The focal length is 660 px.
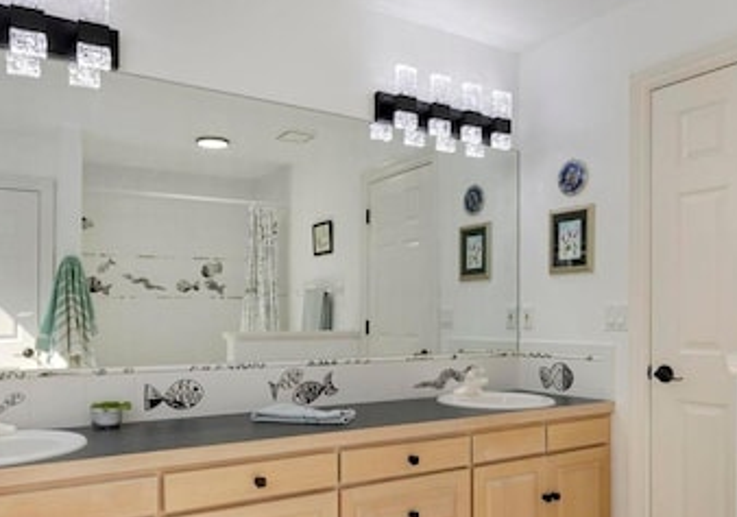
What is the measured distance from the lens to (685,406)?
2.49 metres

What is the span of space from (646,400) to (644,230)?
0.69 m

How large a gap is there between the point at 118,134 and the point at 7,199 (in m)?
0.43

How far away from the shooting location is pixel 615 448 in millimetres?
2701

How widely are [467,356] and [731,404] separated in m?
1.14

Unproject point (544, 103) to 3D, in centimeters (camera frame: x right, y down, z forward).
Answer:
(83, -71, 324)

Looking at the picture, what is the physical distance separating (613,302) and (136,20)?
6.99ft

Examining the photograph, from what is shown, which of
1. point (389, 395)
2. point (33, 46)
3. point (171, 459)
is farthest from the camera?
point (389, 395)

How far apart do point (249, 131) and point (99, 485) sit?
146 cm

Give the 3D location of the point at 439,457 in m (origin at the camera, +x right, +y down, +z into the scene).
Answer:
(0.25, 0.70, 2.22)

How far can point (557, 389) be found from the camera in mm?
2991

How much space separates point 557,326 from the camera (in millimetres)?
3025

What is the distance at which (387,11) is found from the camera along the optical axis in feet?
9.84

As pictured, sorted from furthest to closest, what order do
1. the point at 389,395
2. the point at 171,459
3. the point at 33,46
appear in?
the point at 389,395 > the point at 33,46 > the point at 171,459

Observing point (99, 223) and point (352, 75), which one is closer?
point (99, 223)

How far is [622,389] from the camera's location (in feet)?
8.90

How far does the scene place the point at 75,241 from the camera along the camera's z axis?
225cm

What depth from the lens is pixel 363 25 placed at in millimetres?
2949

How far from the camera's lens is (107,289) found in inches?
89.6

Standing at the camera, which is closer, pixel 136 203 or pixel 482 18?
pixel 136 203

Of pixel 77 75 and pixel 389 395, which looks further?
pixel 389 395

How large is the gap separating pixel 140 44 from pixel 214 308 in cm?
95

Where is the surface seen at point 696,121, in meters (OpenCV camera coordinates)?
(1.25, -0.51, 2.58)
